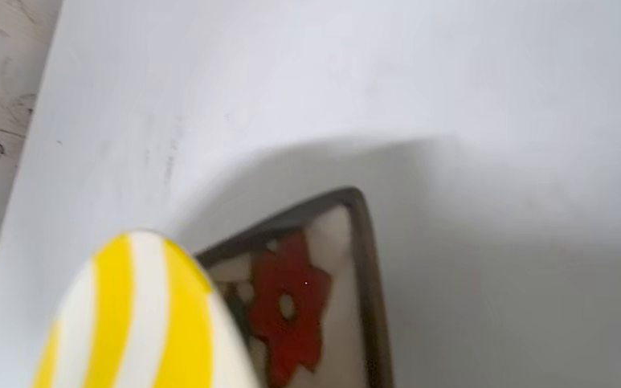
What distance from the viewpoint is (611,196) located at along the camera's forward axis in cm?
12.8

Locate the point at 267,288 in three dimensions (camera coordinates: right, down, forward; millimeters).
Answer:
(-13, 27, 160)

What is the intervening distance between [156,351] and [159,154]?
161 mm

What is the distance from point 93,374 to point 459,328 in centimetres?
12.9

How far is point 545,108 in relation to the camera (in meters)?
0.146

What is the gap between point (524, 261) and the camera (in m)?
0.137

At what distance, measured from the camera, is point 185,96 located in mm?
296

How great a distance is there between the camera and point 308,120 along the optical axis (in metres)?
0.214

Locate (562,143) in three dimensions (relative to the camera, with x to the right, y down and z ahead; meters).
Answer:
(0.062, -0.011, 0.140)

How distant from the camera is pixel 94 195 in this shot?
35.3 cm

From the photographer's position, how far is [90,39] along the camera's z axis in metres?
0.451

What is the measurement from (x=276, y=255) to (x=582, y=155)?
0.279 feet

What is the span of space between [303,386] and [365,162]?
7.6cm

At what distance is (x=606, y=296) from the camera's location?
12.2cm

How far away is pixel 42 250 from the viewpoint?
1.300 ft

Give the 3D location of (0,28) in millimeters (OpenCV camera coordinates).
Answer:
(-317, -155, 545)
